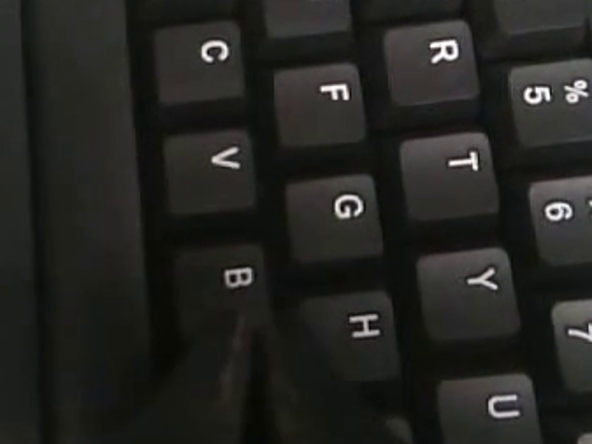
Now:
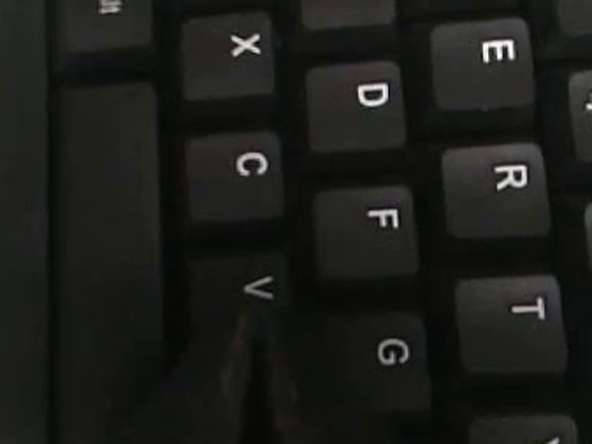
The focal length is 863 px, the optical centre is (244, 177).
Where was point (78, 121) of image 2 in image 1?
[52, 20]
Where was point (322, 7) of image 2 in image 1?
out of view
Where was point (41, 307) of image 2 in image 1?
[24, 189]
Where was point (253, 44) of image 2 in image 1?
out of view
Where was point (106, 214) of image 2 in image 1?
[82, 101]
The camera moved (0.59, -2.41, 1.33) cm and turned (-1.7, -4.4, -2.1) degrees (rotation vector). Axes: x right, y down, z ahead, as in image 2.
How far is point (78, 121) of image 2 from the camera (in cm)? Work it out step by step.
In image 1: (52, 20)
Lens distortion: small
With the camera's turn undone = (52, 20) rotated by (1.7, 4.4, 2.1) degrees = (126, -10)
Disparity in y = -10 - 121 = -131 px
Pixels from centre = -10 - 177 = -187 px
Depth = (focal length × move down - pixels from centre × move ahead) / disparity = (863 × (-2.41) - (-187) × 1.33) / (-131) = (-2079.83 - (-248.71)) / (-131) = -1831.12 / (-131) = 14.0 cm
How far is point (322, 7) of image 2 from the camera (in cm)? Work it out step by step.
In image 1: out of view, so can't triangulate
Estimated depth ≈ 13.6 cm
